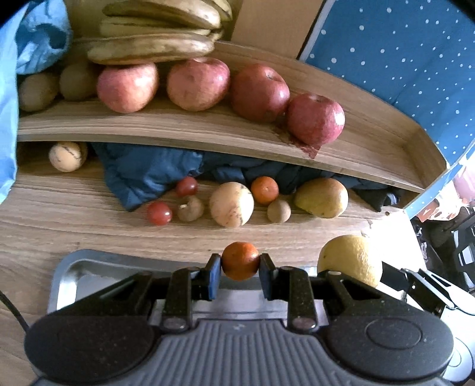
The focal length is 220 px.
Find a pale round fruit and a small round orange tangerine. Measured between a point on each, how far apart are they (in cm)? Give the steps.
Pale round fruit: at (232, 204), depth ≈ 21.5 cm
Small round orange tangerine: at (240, 260), depth ≈ 13.5 cm
Difference in the image plane ≈ 3.7 cm
Depth difference = 21.5 − 13.5 = 8.0 cm
Distance = √(difference in the image plane² + depth difference²) = √(3.7² + 8.0²) = 8.8 cm
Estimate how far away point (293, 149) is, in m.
0.236
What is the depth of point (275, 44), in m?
0.220
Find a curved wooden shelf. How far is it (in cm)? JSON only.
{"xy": [178, 125], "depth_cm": 20.9}
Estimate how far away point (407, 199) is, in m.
0.342
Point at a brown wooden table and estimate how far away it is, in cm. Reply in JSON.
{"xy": [59, 214], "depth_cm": 18.5}
